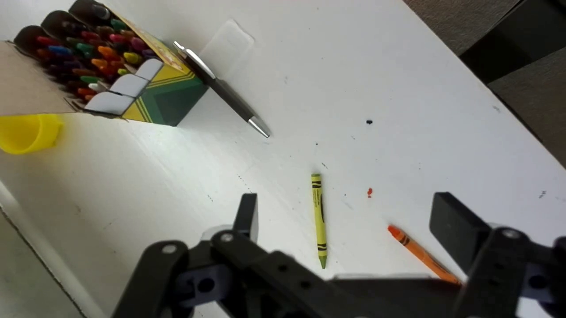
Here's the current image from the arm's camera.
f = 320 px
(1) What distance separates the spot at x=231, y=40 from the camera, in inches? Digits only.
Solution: 12.7
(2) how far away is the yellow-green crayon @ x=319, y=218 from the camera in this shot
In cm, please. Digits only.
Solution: 30.6
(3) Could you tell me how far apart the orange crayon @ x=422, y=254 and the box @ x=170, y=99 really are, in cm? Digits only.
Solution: 26.6
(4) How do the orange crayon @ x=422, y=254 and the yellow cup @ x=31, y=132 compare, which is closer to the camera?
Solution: orange crayon
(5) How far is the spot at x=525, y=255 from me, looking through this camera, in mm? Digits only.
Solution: 101
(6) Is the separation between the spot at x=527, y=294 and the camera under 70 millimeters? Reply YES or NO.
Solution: NO
